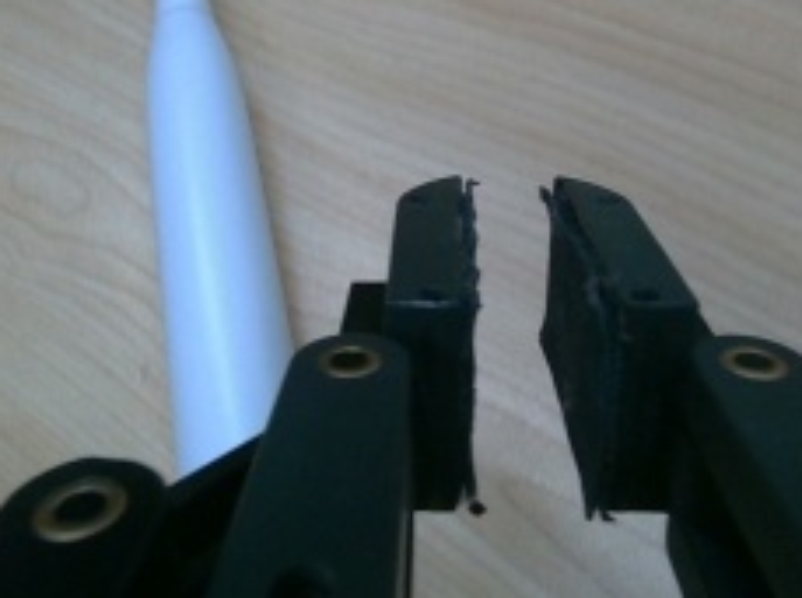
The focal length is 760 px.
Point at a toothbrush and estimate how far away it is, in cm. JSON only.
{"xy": [229, 347], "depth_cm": 15.5}
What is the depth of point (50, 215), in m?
0.188
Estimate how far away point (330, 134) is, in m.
0.197
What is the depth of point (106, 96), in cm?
20.7
